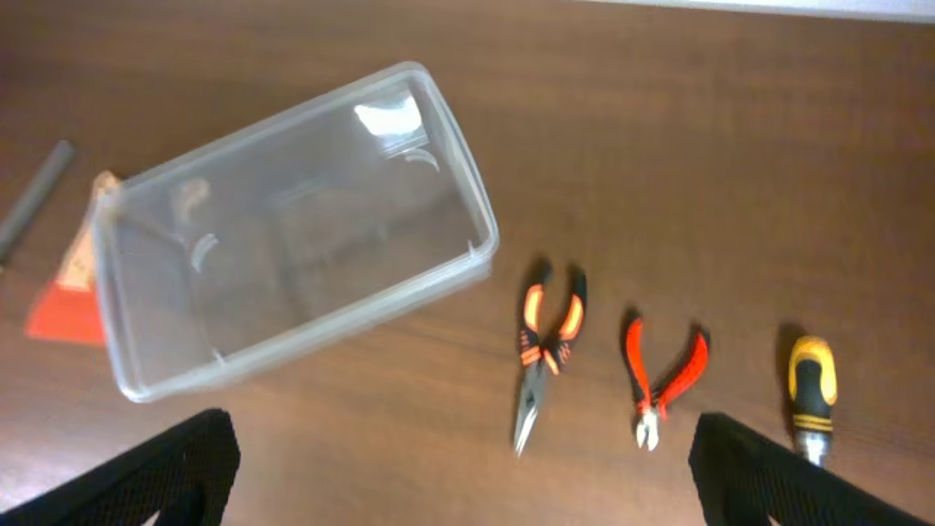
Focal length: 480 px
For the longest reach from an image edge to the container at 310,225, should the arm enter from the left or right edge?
right
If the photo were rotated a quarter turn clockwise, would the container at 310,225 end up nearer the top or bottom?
top
